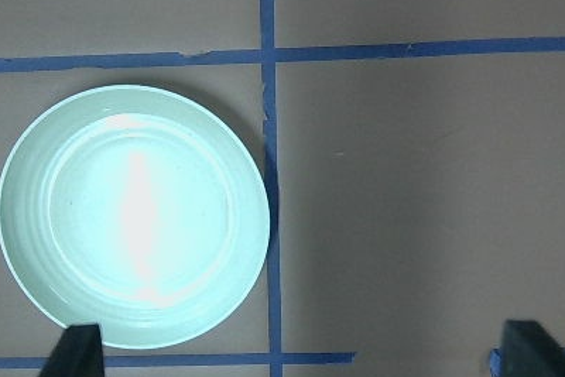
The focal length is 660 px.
Question: How much does the wrist need to advance for the fingertips to be even with the plate near (133, 211) in inches? Roughly is fine. Spell it out.
Answer: thirteen inches

Question: For the plate near (133, 211), what's the left/right correction for the gripper in inches? Roughly is fine. Spell it out.
Answer: left by four inches

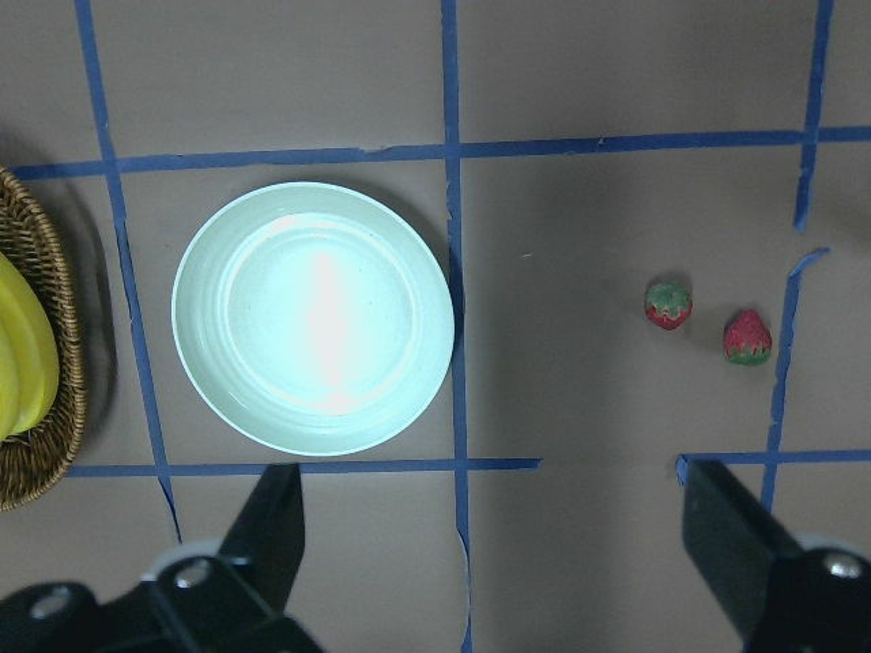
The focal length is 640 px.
Question: How much does the wrist need to advance for the fingertips to be even with the mint-green plate near (313, 313) in inches? Roughly is fine. Spell it out.
Answer: twelve inches

Question: For the mint-green plate near (313, 313), what's the left/right correction for the gripper in inches? Roughly is fine. Spell it out.
Answer: left by five inches

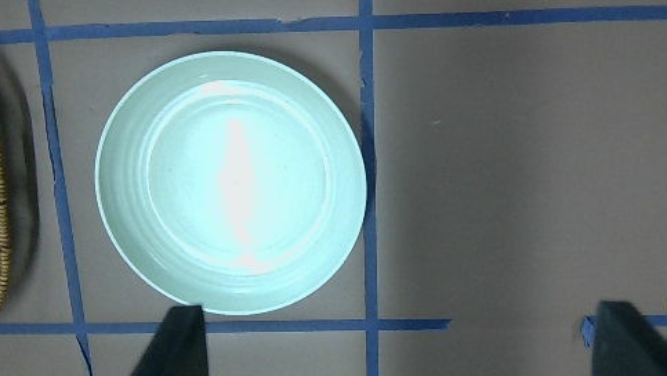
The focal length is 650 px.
Question: How much does the wrist need to advance for the fingertips to be even with the plate near (232, 173) in inches? Roughly is fine. Spell it out.
Answer: thirteen inches

Question: For the plate near (232, 173), what's the left/right correction for the gripper in inches? Roughly is fine. Spell it out.
Answer: left by four inches

